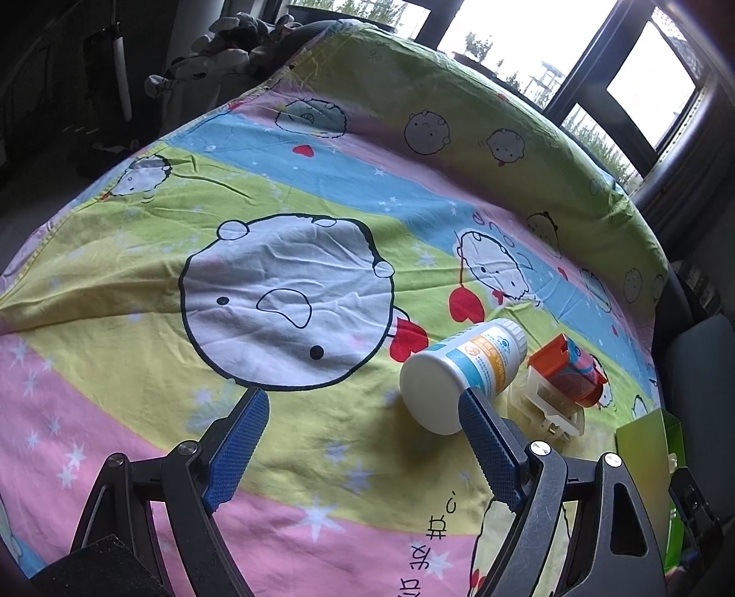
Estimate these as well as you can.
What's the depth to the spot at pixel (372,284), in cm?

I'd say 21.6 centimetres.

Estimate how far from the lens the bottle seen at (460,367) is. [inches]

Close to 5.4 inches.

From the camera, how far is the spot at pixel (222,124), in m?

0.257 metres or so.

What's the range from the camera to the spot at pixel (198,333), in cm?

14.9 centimetres, roughly.

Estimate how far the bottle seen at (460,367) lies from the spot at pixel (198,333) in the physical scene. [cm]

Estimated: 15.0 centimetres.

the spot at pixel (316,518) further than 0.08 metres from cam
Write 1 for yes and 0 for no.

1

